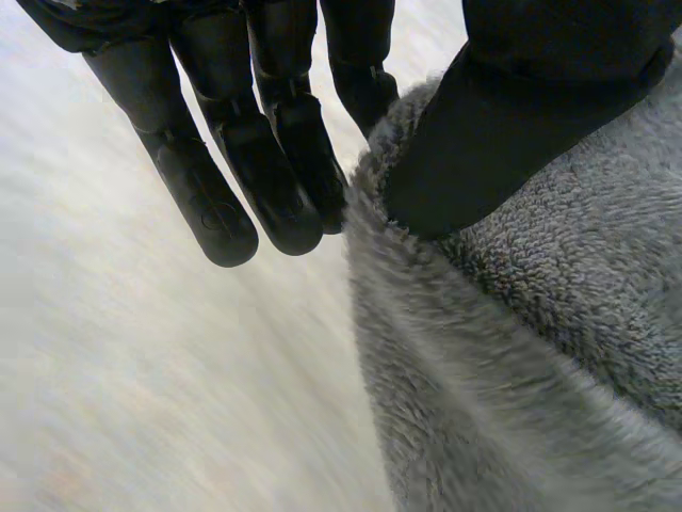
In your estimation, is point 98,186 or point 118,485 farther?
point 98,186

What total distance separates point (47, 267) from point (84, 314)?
7.5 cm

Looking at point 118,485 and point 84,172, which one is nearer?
point 118,485

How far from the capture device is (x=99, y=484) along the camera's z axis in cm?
43.6

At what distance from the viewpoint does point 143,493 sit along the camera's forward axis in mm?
444

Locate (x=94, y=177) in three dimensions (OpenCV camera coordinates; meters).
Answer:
(-0.331, -0.109, 0.554)

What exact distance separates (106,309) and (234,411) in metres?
0.20

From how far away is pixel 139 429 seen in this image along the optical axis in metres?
0.46

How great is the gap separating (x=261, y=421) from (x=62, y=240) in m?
0.33

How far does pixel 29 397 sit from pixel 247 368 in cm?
23.2

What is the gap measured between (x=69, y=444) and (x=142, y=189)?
1.049 ft

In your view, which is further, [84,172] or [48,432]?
[84,172]

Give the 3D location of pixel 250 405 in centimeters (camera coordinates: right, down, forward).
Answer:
(-11.0, 17.7, 50.5)

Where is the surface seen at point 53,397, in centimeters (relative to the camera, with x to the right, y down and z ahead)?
(-31.5, 15.1, 45.3)

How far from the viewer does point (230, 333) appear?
53.0 centimetres

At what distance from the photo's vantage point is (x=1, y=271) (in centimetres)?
48.4

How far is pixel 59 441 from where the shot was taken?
44.0 cm

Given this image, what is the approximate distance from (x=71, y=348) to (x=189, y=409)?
15.1 centimetres

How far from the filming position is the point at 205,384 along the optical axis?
50.0cm

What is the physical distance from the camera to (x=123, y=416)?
464 mm

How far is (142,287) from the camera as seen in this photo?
0.52 metres
